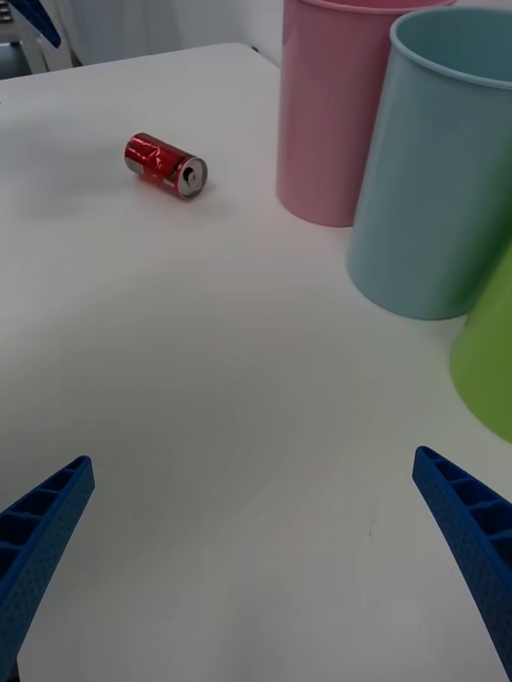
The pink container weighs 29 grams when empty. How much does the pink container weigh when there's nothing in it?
29 grams

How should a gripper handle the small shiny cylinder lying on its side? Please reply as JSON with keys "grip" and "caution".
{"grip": "close gently around the middle of its body", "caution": "avoid squeezing hard, as it could dent or roll away"}

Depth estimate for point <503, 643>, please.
about 9.8 cm

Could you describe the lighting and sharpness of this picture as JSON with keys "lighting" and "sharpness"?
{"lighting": "soft and somewhat dim, with faint shadows on the table", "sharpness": "main objects are fairly clear, with a slightly smoothed look"}

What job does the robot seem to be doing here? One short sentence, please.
It seems to be getting ready to pick up an item from the table, perhaps to sort it into one of the colored containers.

